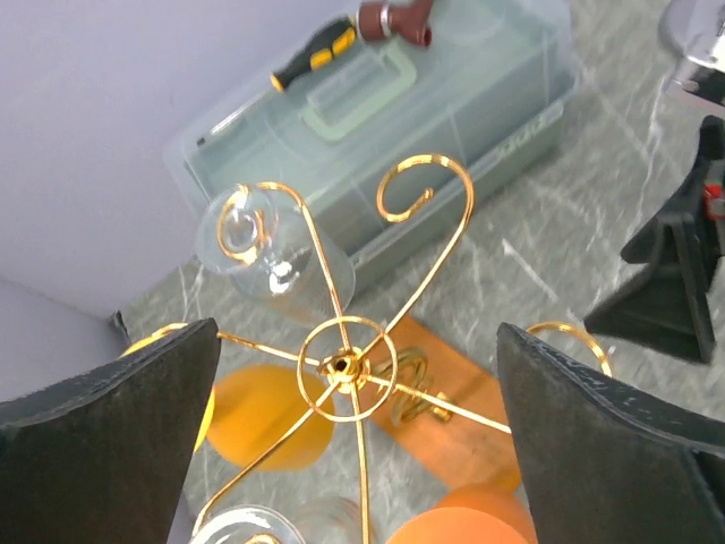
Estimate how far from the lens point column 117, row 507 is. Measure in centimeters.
approximately 9.4 cm
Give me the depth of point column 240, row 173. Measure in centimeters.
approximately 48.9 cm
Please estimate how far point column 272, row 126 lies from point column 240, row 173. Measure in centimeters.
approximately 5.7 cm
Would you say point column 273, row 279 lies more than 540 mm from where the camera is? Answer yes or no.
no
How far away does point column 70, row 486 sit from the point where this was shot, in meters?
approximately 0.080 m
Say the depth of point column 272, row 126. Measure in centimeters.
approximately 49.1 cm
